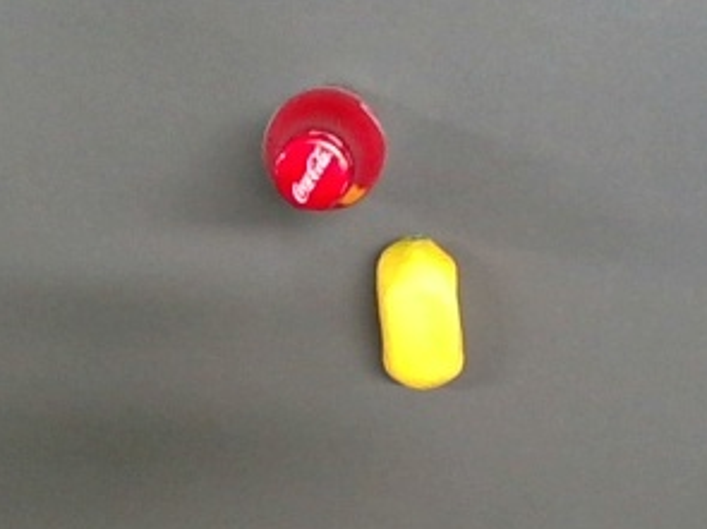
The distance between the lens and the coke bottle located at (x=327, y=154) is 32 centimeters.
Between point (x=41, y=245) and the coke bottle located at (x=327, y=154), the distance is 25 centimeters.
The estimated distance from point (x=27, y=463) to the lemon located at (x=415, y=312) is 25 centimeters.
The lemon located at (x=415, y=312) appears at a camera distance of 47 centimeters.
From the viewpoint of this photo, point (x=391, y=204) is 50 centimeters away.
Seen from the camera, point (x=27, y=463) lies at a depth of 54 centimeters.
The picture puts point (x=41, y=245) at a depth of 51 centimeters.
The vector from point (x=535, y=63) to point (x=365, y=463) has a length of 24 centimeters.
